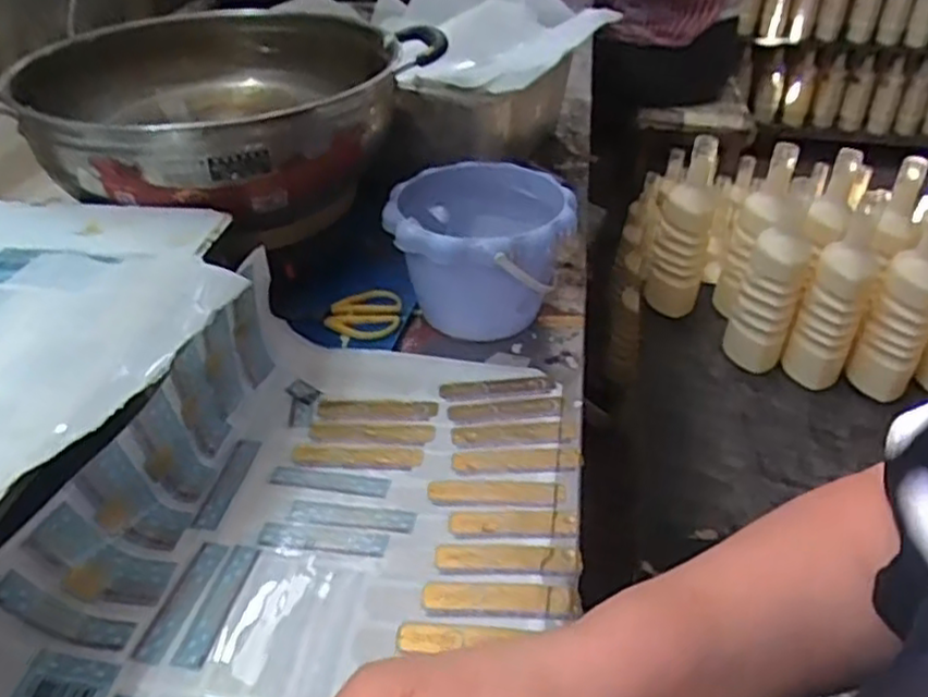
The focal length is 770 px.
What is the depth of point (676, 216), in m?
1.055
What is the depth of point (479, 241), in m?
0.591
